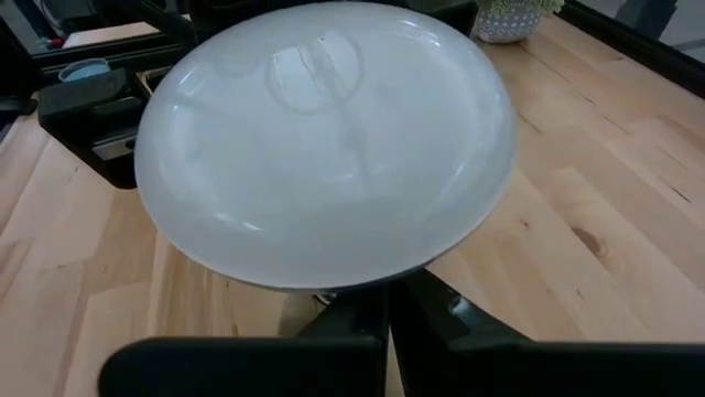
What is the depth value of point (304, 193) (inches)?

3.0 in.

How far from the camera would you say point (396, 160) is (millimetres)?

80 mm.

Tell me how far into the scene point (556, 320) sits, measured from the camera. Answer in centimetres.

21.7 cm.

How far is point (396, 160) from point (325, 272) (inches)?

1.1 in.

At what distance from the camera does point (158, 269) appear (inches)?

10.4 in.

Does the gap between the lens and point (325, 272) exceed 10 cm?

No.

